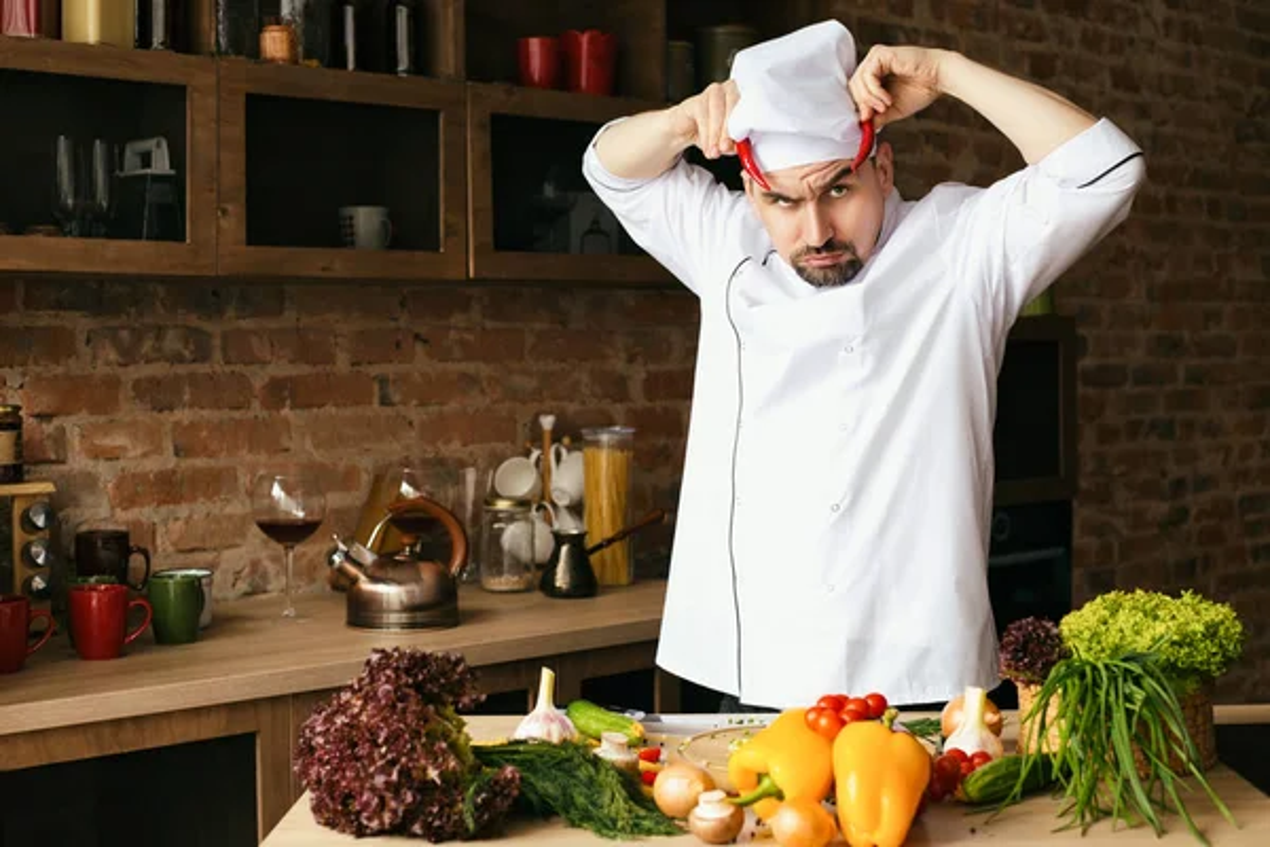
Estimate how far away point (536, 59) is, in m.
3.75
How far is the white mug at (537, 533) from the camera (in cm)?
376.4
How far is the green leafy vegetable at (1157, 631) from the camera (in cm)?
193.1
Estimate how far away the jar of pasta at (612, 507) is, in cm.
385.4
